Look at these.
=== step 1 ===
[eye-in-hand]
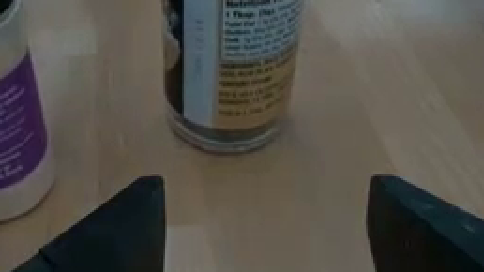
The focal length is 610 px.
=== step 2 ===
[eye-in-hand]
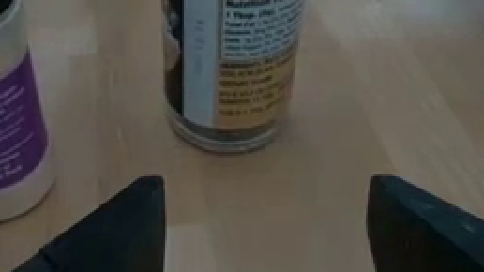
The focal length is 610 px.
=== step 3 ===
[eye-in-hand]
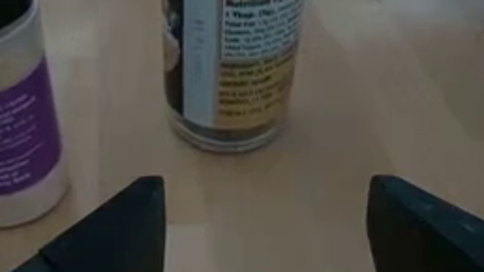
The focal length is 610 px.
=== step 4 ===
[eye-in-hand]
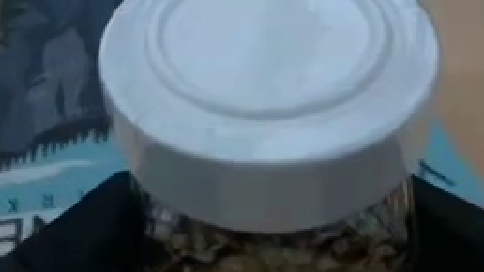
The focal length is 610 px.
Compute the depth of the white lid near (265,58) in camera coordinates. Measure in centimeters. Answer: 7.0cm.
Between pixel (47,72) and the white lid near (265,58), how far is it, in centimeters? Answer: 17.6cm.
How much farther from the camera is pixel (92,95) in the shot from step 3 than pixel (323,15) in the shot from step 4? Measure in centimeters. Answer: 22.5cm.
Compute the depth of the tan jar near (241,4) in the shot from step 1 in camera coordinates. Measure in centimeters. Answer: 22.2cm.
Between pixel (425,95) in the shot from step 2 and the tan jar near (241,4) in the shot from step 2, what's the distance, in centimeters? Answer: 13.7cm.
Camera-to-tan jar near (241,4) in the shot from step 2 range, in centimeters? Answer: 22.2cm.
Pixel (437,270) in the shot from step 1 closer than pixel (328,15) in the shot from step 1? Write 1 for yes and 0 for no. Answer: 1
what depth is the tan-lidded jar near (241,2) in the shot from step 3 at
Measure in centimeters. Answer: 22.1cm.
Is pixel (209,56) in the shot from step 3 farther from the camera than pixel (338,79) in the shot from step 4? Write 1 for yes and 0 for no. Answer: 1
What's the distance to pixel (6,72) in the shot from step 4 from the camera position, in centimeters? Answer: 22.7cm.
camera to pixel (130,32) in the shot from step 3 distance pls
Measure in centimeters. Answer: 33.8cm.
